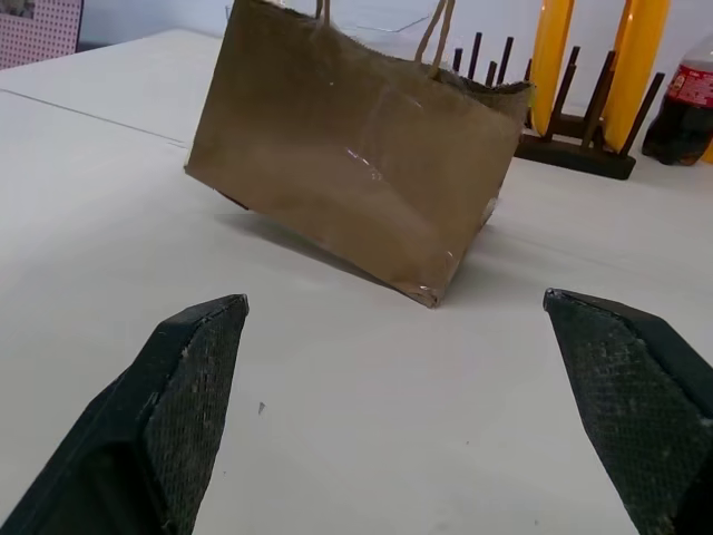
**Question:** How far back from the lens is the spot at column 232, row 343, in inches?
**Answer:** ~3.7 inches.

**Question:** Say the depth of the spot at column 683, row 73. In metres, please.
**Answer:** ~0.451 metres.

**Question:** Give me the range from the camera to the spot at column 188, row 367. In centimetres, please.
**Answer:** ~7.0 centimetres.

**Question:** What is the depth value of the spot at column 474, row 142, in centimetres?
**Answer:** ~24.4 centimetres.

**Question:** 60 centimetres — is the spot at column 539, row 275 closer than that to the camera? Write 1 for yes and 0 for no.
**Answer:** 1

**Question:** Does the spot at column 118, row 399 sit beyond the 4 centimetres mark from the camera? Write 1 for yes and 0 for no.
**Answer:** 1

